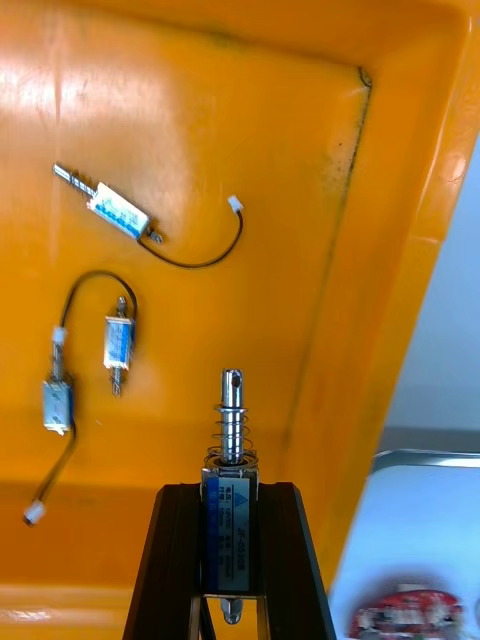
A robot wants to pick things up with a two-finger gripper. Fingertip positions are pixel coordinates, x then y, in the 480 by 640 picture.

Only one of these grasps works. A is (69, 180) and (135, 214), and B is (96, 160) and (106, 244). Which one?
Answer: B

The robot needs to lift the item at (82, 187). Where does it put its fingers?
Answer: [[84, 226], [121, 167]]

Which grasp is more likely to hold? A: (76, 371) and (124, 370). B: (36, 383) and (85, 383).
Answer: B

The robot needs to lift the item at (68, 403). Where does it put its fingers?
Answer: [[30, 373], [92, 375]]

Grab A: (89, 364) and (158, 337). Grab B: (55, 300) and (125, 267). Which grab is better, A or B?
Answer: A

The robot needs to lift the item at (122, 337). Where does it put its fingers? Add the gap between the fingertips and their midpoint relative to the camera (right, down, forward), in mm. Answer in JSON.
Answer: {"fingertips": [[89, 342], [155, 346]], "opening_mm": 37, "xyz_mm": [-62, 19, 225]}

